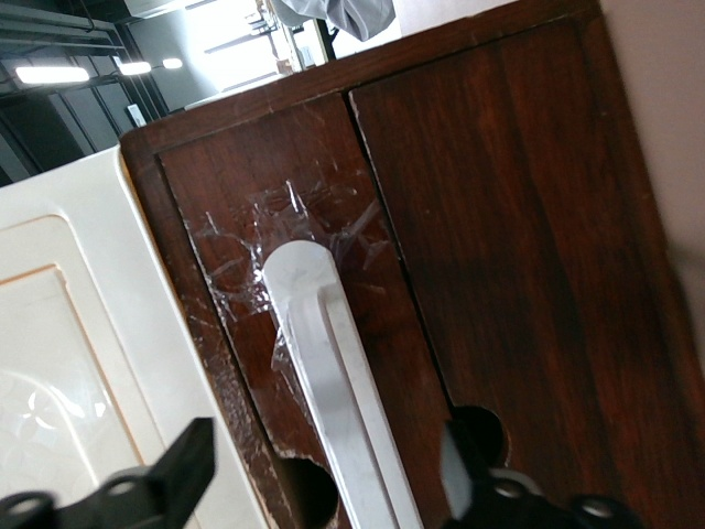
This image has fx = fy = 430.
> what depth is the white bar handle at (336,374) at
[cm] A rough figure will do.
The white bar handle at (336,374) sits about 16cm away.
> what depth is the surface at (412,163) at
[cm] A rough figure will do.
The surface at (412,163) sits about 18cm away.
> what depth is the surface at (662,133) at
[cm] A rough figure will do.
The surface at (662,133) sits about 18cm away.
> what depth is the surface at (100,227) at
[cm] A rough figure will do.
The surface at (100,227) sits about 17cm away.
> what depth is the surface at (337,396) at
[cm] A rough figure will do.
The surface at (337,396) sits about 16cm away.
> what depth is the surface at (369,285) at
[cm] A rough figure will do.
The surface at (369,285) sits about 19cm away.
